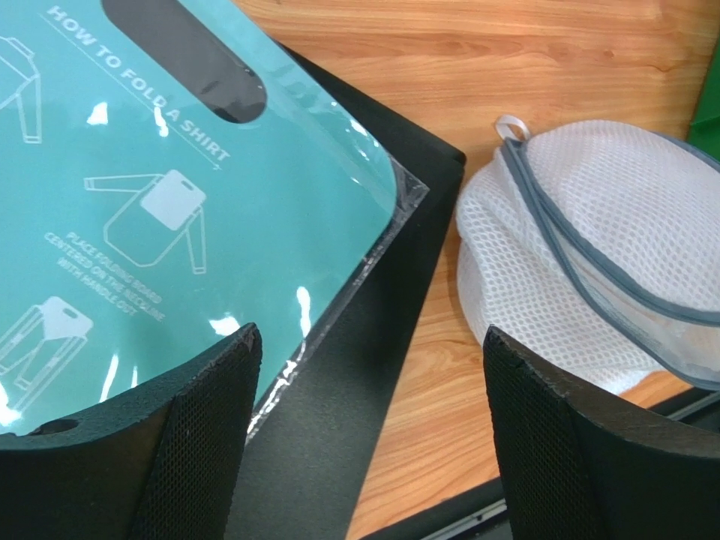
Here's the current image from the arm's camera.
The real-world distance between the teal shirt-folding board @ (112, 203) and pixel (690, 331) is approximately 26 centimetres.
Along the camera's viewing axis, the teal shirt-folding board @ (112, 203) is 21 centimetres out.
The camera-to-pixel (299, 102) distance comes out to 25 centimetres.
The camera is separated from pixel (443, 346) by 28 centimetres.
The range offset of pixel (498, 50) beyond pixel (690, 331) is 10 centimetres.
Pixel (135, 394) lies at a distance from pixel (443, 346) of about 21 centimetres.
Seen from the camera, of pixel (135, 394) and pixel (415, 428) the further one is pixel (415, 428).
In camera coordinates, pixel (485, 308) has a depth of 24 centimetres.
